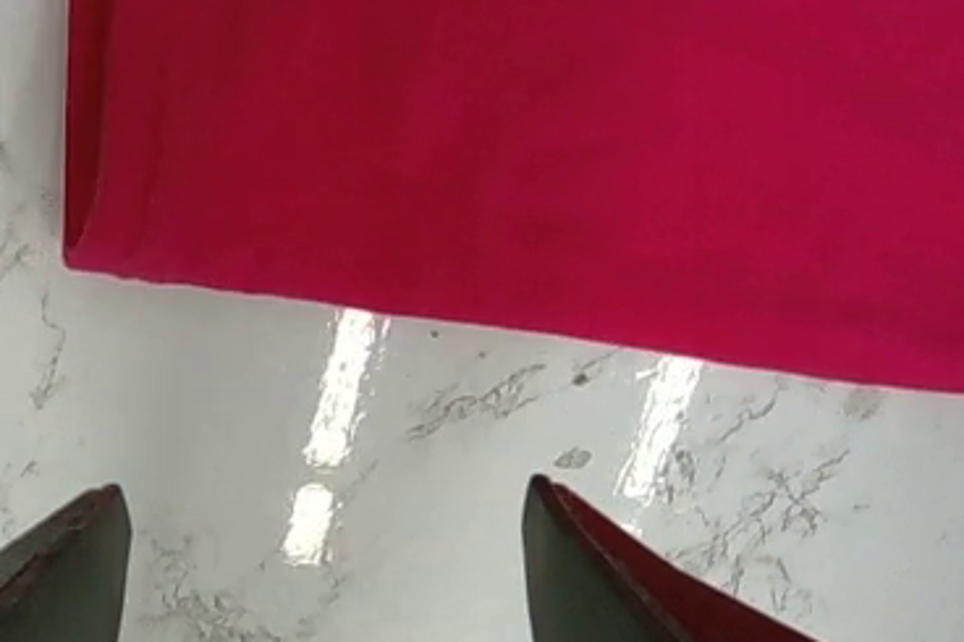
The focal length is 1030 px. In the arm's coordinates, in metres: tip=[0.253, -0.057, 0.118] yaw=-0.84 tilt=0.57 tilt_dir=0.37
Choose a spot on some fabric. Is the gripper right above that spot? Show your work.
Fabric: pixel (664, 45)
Where the gripper would land: (226, 302)
Error right in the image ≈ 0.107 m
Error up in the image ≈ 0.059 m
Image right, in the arm's axes = (cos(yaw), sin(yaw)) = (cos(-0.84), sin(-0.84)) = (0.667, -0.745)
Image up, in the arm's axes = (-sin(yaw), cos(yaw)) = (0.745, 0.667)
Move = error right × image right + error up × image up = 0.107 × (0.667, -0.745) + 0.059 × (0.745, 0.667) = (0.115, -0.040) m
Goal = tip + move = (0.253, -0.057) + (0.115, -0.040) = (0.368, -0.097) m
Distance to move = √(0.115² + (-0.040)²) = 0.122 m
Lined up (within 0.02 m)? 0.122 ≥ 0.02, so no
